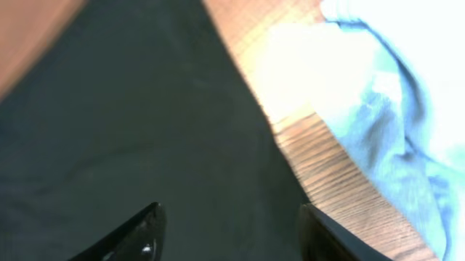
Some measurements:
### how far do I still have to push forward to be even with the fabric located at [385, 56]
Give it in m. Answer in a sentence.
The forward offset of the fabric located at [385, 56] from the gripper's fingertips along the tool axis is 0.082 metres.

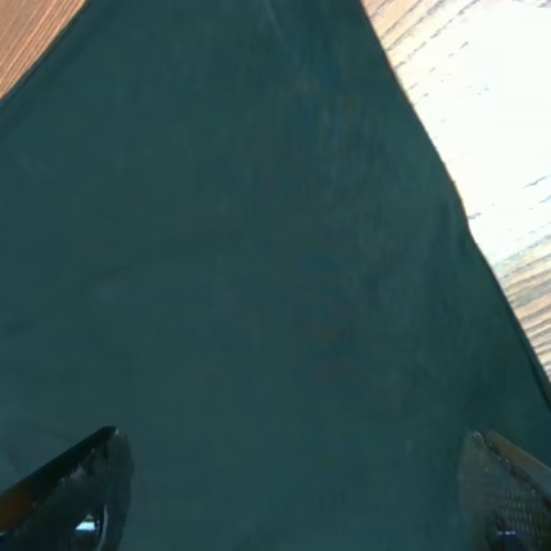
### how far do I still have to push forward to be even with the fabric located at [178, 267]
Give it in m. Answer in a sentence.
The forward offset of the fabric located at [178, 267] from the gripper's fingertips along the tool axis is 0.225 metres.

